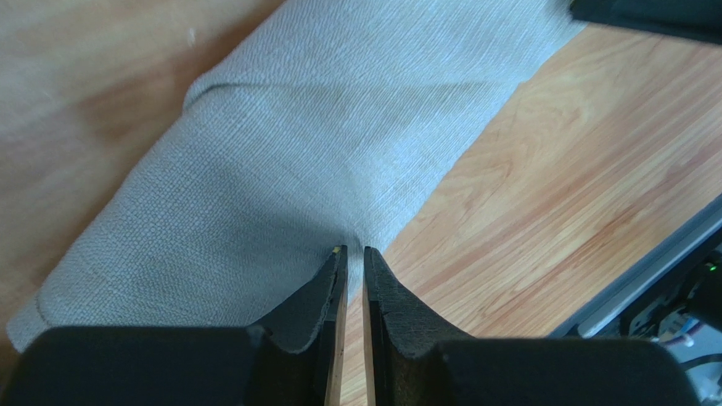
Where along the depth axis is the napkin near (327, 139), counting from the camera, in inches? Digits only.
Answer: 5.2
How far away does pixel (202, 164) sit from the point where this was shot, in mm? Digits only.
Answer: 119
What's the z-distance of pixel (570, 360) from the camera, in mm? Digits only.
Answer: 32
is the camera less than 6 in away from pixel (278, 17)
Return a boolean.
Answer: true
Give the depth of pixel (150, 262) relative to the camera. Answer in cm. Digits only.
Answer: 12.4
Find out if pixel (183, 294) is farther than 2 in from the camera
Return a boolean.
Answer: true
